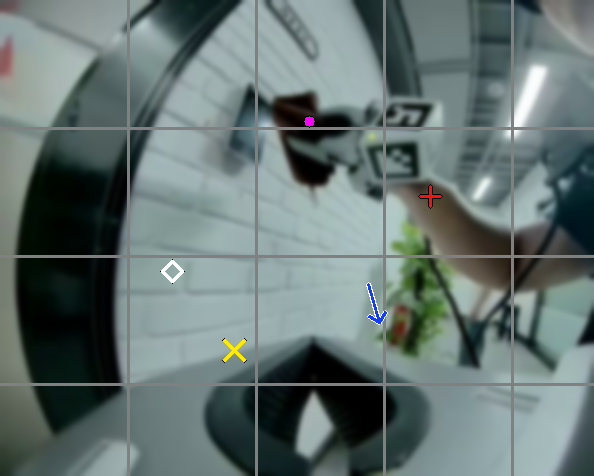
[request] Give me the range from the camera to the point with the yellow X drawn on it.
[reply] ~33.4 cm
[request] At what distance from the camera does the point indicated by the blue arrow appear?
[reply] ~155.9 cm
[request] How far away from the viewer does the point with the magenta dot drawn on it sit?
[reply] ~20.3 cm
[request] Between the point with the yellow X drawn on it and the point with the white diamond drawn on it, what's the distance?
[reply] ~20.7 cm
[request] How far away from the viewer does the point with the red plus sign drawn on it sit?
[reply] ~21.9 cm
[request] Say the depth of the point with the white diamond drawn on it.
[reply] ~24.9 cm
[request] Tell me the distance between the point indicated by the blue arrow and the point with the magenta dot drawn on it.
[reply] ~182.4 cm
